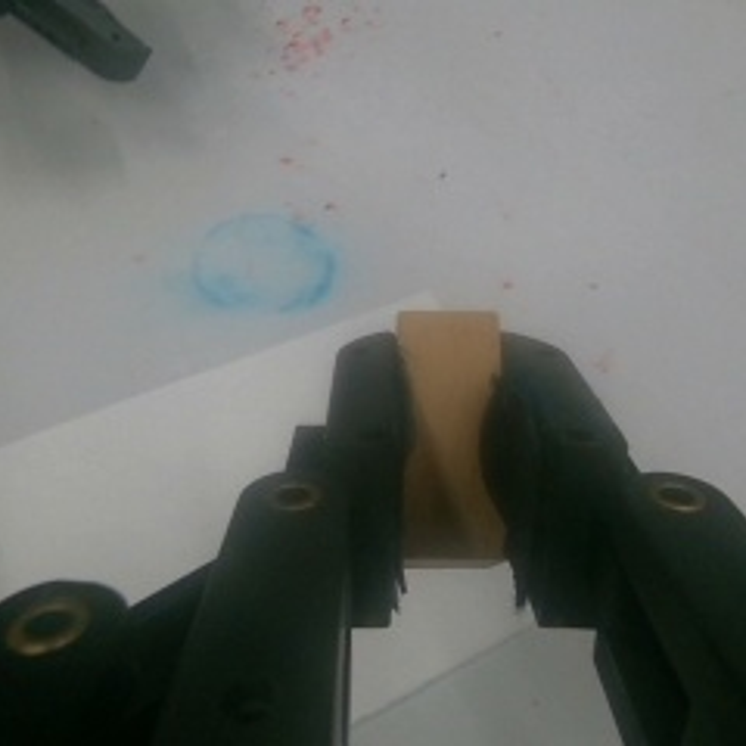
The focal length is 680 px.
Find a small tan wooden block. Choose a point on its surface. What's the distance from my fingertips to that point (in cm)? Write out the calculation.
Where the fingertips would meet: at (443, 424), depth ≈ 11.2 cm
Small tan wooden block: at (449, 337), depth ≈ 10.5 cm
Forward = object depth - fingertip depth = 10.5 - 11.2 = -0.7 cm
Right of the fingertips ≈ 0.0 cm
Down from the fingertips ≈ -1.4 cm
Straight-line distance = √(forward² + right² + down²) = √((-0.7)² + 0.0² + (-1.4)²) = 1.6 cm
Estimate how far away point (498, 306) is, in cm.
23.4
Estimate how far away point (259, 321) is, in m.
0.221
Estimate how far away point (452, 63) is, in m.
0.305
